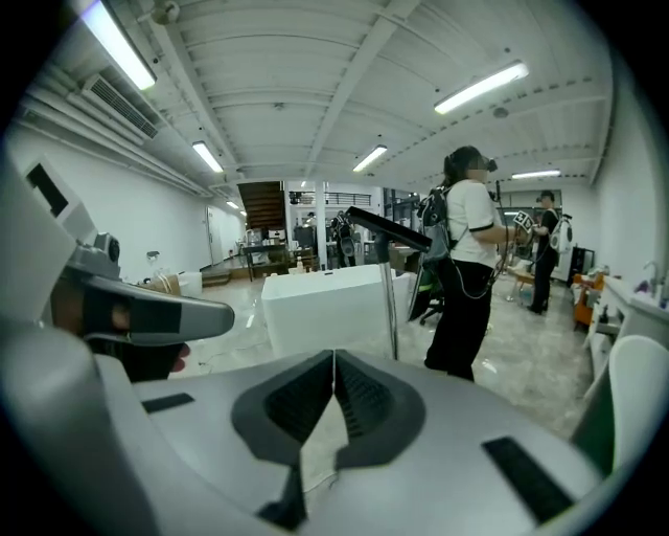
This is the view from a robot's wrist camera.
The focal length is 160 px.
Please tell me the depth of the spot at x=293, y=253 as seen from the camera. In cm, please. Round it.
430 cm

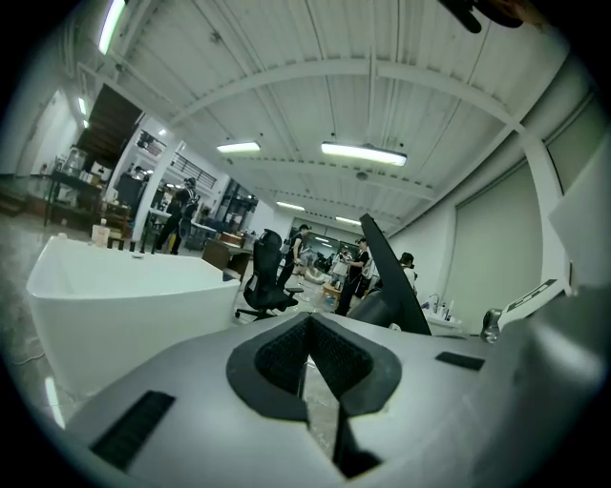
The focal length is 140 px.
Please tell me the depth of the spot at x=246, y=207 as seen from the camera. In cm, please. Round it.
478 cm

